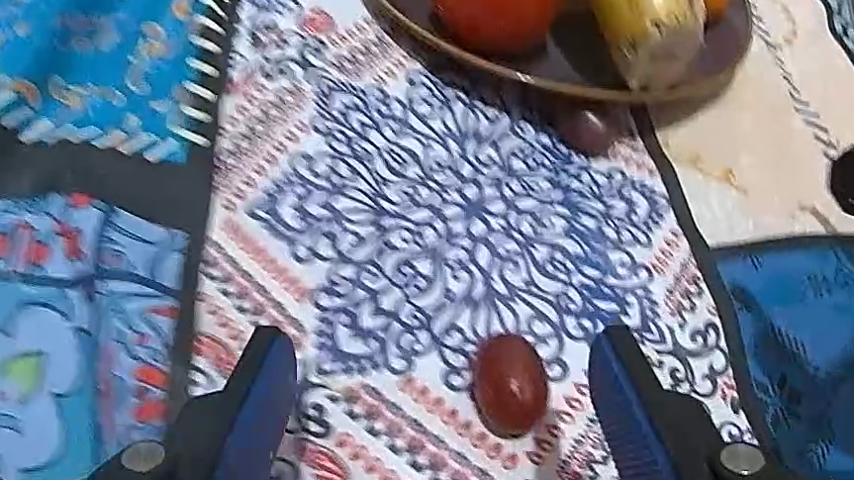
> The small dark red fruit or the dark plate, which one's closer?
The small dark red fruit.
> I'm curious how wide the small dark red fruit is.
2.1 centimeters.
